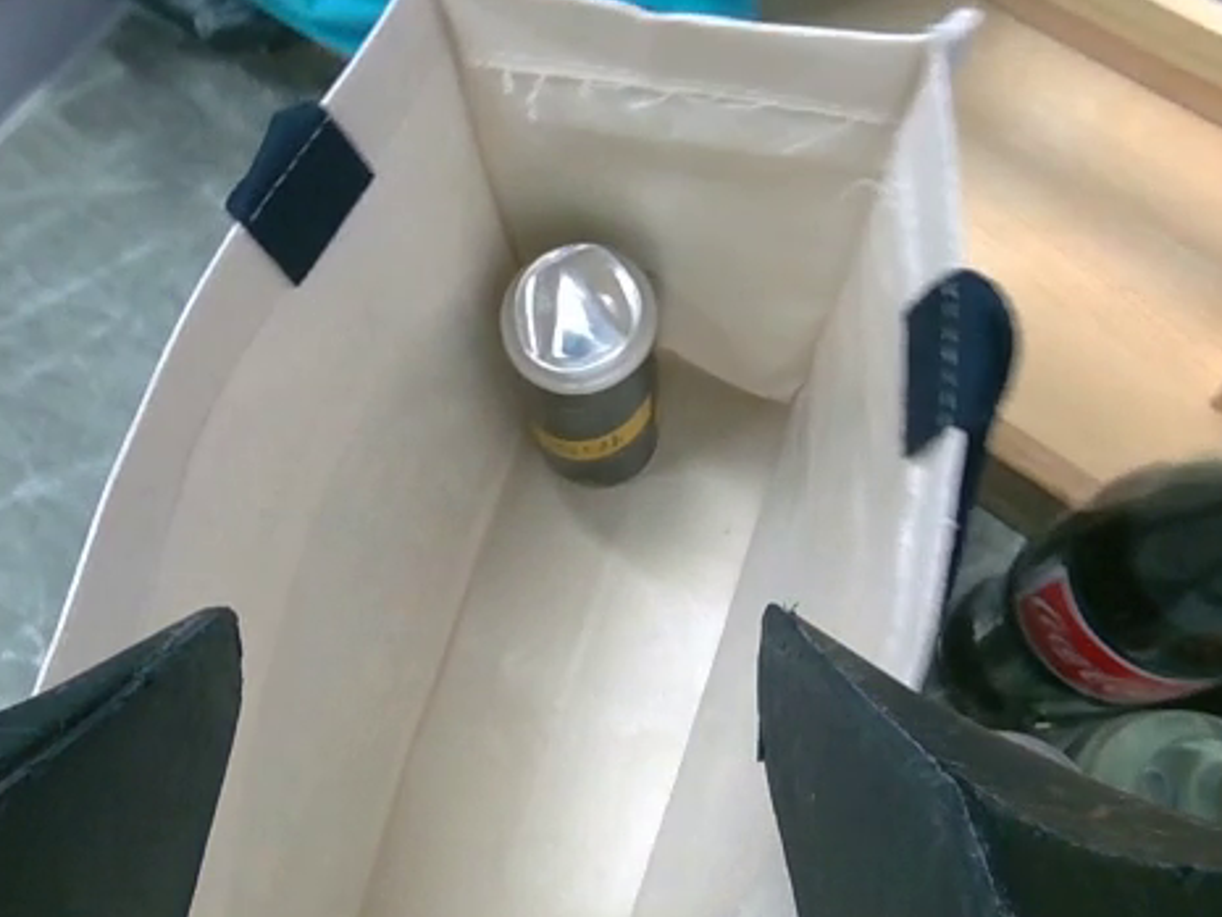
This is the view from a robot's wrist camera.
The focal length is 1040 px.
To grasp the small silver can, what opening width is needed?
[a] 4.9 cm [b] 1.8 cm [c] 2.9 cm [d] 1.1 cm

a

Using depth, how far is the beverage at <1183, 576> from the small silver can at <576, 319>?
[a] 4.9 cm [b] 9.9 cm [c] 39.7 cm [d] 19.8 cm

d

In this image, which is closer: the beverage at <1183, 576> or the bag at <495, 915>?
[a] the bag [b] the beverage

b

